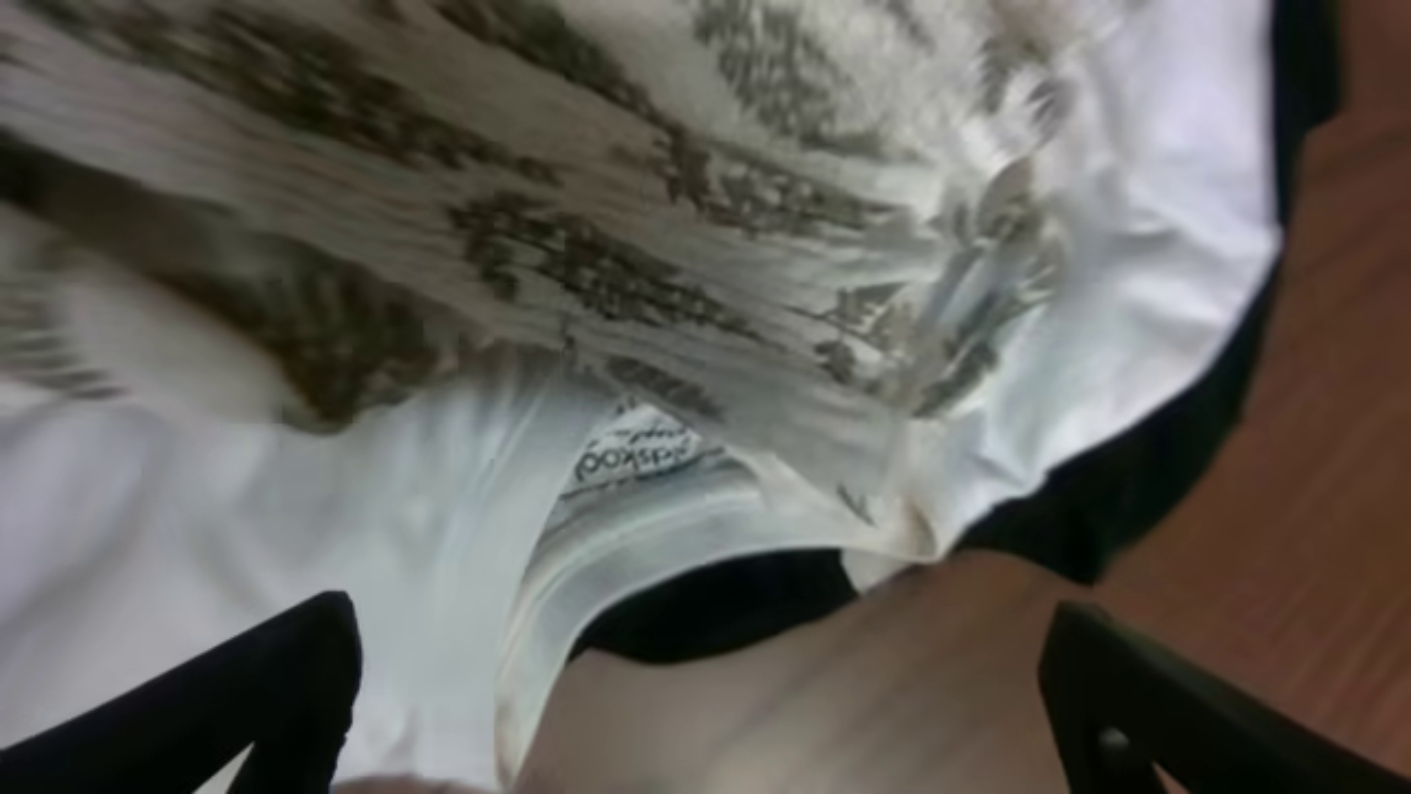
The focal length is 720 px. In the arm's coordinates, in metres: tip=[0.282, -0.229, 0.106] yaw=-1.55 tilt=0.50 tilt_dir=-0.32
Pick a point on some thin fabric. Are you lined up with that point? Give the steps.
Thin fabric: at (693, 190)
Going straight down, the gripper lands at: (640, 552)
Offset right in the image ≈ 0.008 m
Offset up in the image ≈ 0.079 m
Image right, in the arm's axes = (cos(yaw), sin(yaw)) = (cos(-1.55), sin(-1.55)) = (0.021, -1.000)
Image up, in the arm's axes = (-sin(yaw), cos(yaw)) = (1.000, 0.021)
Move = offset right * image right + offset up * image up = 0.008 * (0.021, -1.000) + 0.079 * (1.000, 0.021) = (0.079, -0.006) m
New position = tip + move = (0.282, -0.229) + (0.079, -0.006) = (0.361, -0.235) m
Distance to move = sqrt(0.079^2 + (-0.006)^2) = 0.079 m
Lined up (within 0.02 m)? 0.079 >= 0.02, so no
